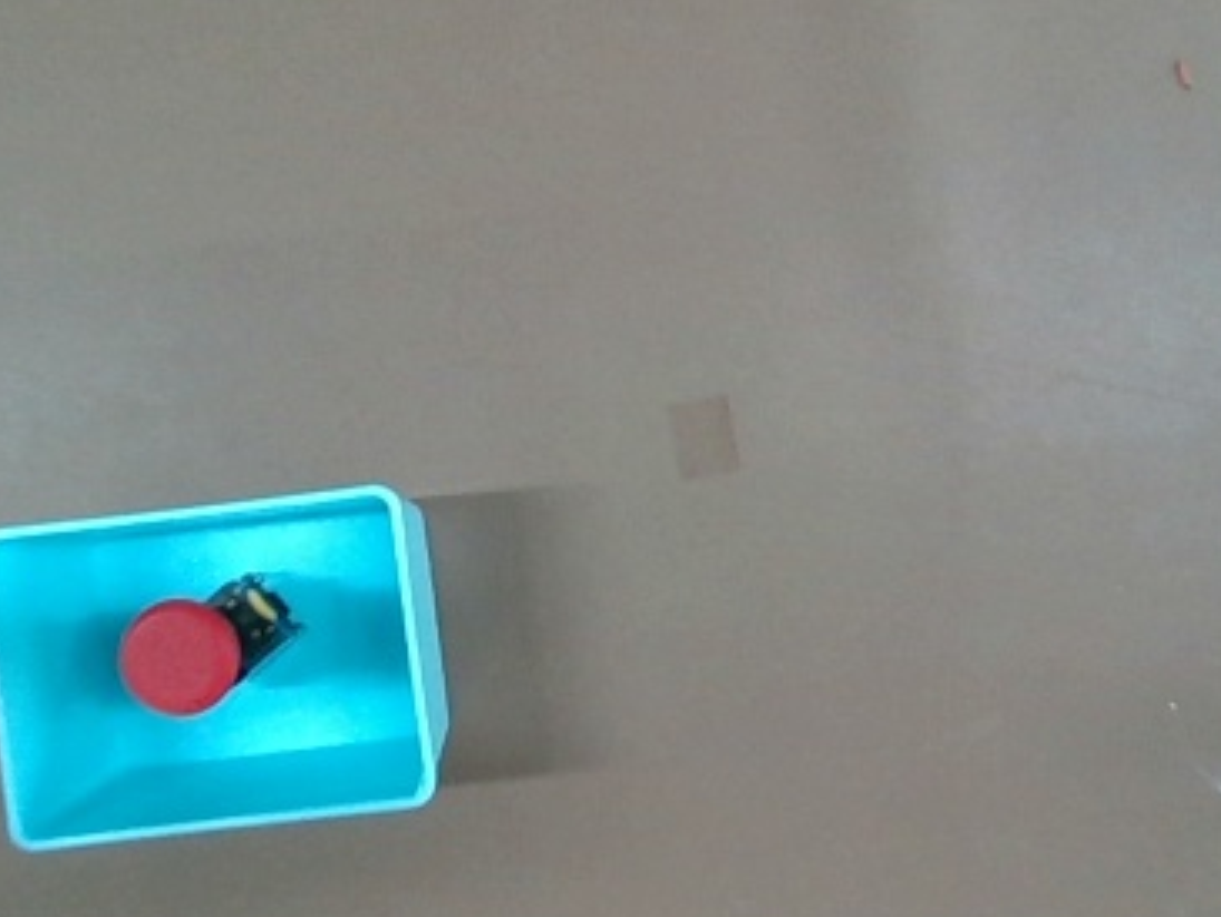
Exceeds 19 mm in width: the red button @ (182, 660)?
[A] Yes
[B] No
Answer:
A
